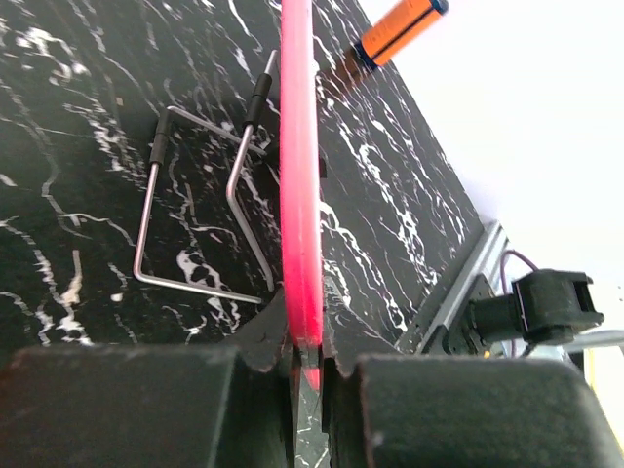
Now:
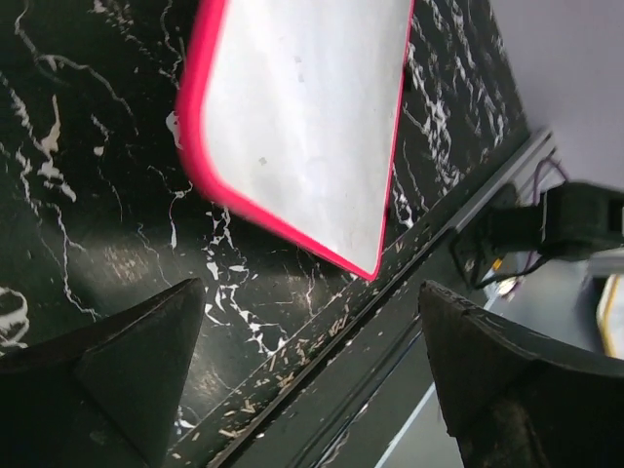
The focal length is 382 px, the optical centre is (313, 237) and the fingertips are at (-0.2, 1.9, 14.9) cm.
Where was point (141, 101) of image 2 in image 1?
[155, 244]
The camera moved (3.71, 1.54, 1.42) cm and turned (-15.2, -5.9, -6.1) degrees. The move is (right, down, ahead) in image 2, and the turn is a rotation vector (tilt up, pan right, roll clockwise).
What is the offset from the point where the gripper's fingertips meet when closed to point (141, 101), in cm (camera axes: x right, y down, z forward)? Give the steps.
In image 1: (155, 244)
Lens distortion: small
Corrected for the turn = (155, 244) rotated by (15.2, 5.9, 6.1) degrees = (200, 127)
Disparity in x = 200 - 141 = 59 px
Pixels from centre = 200 - 313 = -113 px
Depth = (focal length * move right - pixels from centre * move ahead) / disparity = (382 * 3.71 - (-113) * 1.42) / 59 = (1417.22 - (-160.46)) / 59 = 1577.68 / 59 = 26.7 cm
Right of the camera = (x - centre x) * depth / focal length = (141 - 313) * 26.7 / 382 = -12.0 cm
Down from the camera = (y - centre y) * depth / focal length = (101 - 237) * 26.7 / 382 = -9.5 cm
Offset = (right, down, depth) - fingertips = (-12.0, -9.5, 26.7) - (-0.2, 1.9, 14.9) = (-11.8, -11.4, 11.8) cm
Between the fingers? no
